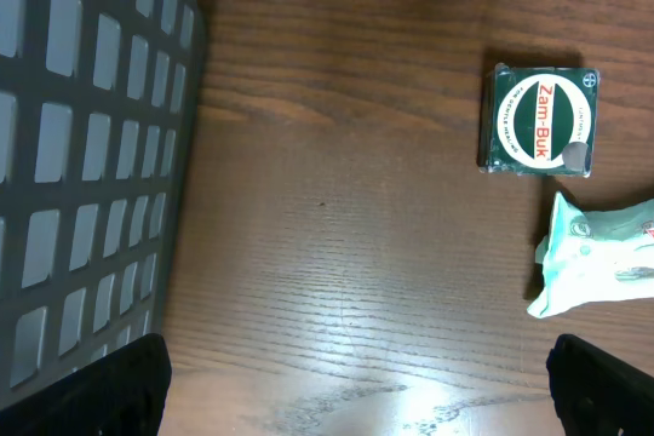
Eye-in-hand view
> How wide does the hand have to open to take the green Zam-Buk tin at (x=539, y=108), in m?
0.065 m.
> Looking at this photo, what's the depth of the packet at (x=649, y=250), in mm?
225 mm.
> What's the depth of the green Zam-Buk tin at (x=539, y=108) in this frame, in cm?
23.3 cm.
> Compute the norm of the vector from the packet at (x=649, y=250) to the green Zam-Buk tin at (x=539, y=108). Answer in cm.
10.4 cm.
